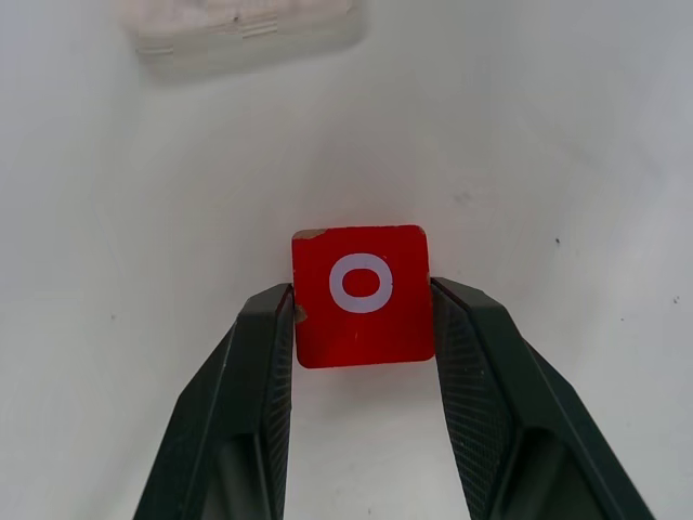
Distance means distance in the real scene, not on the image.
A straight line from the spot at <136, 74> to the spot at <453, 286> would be 90 mm long.
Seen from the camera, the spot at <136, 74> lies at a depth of 102 mm.
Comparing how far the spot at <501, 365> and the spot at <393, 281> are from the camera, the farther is the spot at <393, 281>.
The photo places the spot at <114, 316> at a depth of 107 mm.
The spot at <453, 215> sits 113 mm from the camera.
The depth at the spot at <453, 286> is 94 mm.
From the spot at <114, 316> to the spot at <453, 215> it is 91 mm.
